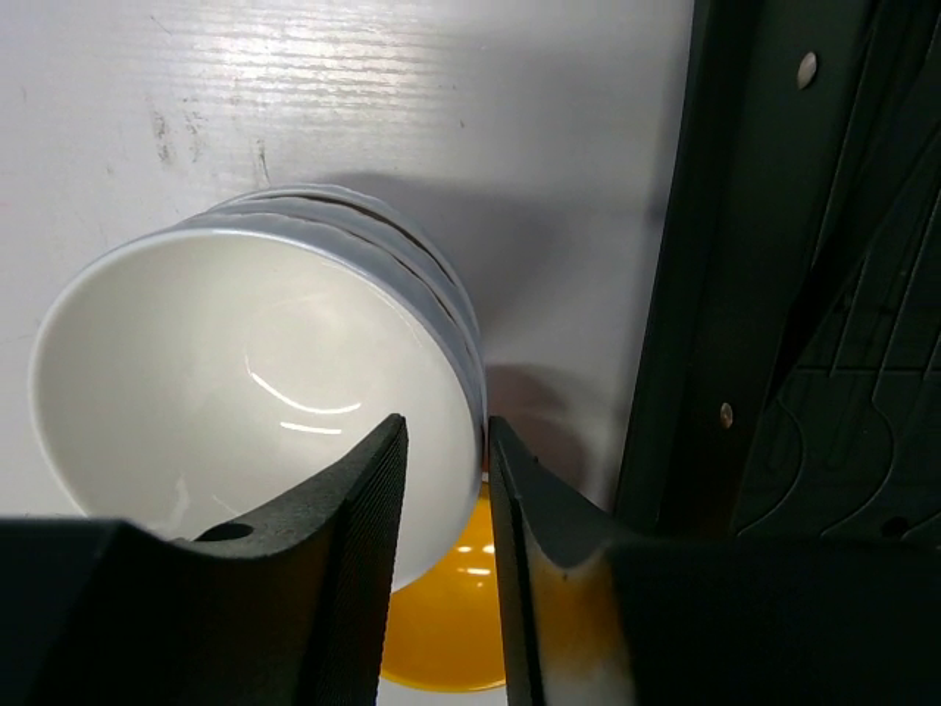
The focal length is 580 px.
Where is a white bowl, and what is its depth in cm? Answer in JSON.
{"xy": [227, 352], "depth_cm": 19.1}
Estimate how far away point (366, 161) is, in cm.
23.0
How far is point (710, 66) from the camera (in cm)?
18.4
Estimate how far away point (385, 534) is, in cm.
11.4
